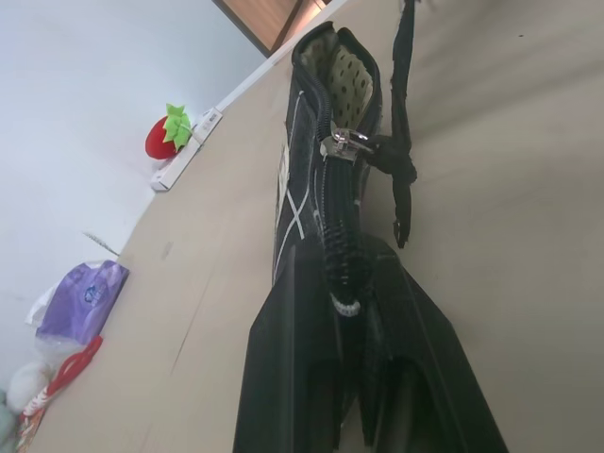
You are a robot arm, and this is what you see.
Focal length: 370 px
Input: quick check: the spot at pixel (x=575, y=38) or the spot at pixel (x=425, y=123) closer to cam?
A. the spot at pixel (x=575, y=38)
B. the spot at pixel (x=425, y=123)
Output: A. the spot at pixel (x=575, y=38)
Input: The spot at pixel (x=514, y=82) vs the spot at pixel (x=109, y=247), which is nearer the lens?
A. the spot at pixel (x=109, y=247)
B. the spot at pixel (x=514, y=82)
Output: B. the spot at pixel (x=514, y=82)
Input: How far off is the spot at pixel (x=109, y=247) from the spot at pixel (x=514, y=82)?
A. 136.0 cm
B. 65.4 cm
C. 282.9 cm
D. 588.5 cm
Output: B. 65.4 cm
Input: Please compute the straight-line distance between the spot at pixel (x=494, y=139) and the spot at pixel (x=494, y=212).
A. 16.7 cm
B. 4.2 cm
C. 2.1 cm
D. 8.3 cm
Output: B. 4.2 cm
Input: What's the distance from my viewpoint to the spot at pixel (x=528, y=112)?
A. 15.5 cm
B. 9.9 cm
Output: A. 15.5 cm
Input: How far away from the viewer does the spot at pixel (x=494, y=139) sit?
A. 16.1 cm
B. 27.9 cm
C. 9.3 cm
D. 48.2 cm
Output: A. 16.1 cm
